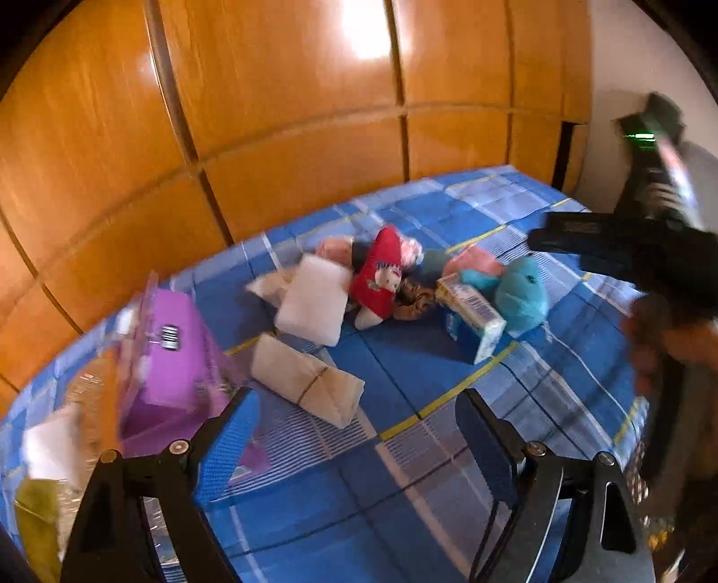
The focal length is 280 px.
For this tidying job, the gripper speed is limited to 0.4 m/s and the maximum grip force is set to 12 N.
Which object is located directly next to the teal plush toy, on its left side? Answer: A small blue and white box is next to the teal plush toy.
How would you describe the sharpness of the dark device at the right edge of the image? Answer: Blurred, apparently by motion.
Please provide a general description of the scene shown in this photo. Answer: Assorted items, including soft toys, a small box, pale bundles and a purple object, are spread over a blue checked cloth. Glossy wooden panels stand behind them. Black gripper jaws appear at the bottom edge, and a dark, blurred device is visible on the right.
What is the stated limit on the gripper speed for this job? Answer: 0.4 m/s
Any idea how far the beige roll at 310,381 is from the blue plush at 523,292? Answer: 20.2 cm
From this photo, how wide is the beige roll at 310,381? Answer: 4.5 cm
